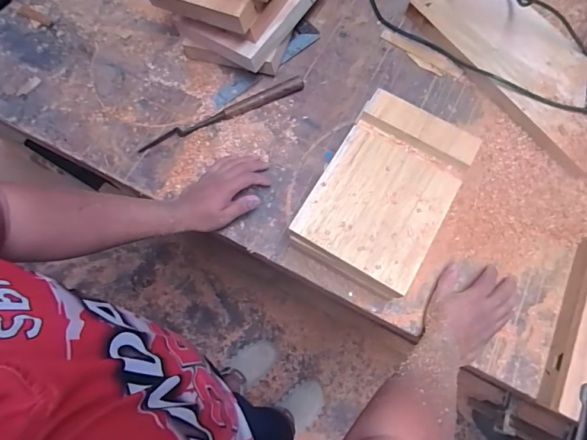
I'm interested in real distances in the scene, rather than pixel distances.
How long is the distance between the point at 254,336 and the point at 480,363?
943 mm

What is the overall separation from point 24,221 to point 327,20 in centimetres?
59.6

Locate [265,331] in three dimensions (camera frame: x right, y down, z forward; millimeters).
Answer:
(-91, 389, 1377)

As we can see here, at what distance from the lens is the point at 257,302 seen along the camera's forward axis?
55.67 inches

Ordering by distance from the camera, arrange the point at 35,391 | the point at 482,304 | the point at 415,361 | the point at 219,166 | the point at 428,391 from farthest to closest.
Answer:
the point at 219,166
the point at 482,304
the point at 415,361
the point at 428,391
the point at 35,391

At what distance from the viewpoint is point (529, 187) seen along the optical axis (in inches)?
23.82

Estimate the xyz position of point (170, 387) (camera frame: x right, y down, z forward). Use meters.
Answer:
(-0.098, 0.135, 0.329)

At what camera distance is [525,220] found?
0.58m

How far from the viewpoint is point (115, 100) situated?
688 millimetres

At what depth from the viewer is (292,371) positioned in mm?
1352

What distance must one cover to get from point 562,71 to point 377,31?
0.34 m

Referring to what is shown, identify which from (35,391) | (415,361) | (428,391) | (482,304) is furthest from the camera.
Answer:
(482,304)

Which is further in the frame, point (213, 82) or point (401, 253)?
point (213, 82)

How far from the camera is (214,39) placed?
2.062 feet

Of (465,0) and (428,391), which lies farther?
(465,0)

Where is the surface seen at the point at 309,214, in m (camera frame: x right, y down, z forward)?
(0.022, -0.008, 0.508)

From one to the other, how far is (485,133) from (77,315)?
2.083ft

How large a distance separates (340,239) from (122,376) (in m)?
0.28

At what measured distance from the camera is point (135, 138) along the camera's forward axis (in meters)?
0.67

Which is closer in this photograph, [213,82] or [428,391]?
[428,391]

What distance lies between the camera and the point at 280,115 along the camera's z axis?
2.193 ft

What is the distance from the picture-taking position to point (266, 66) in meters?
0.66

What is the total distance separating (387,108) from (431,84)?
0.612 ft
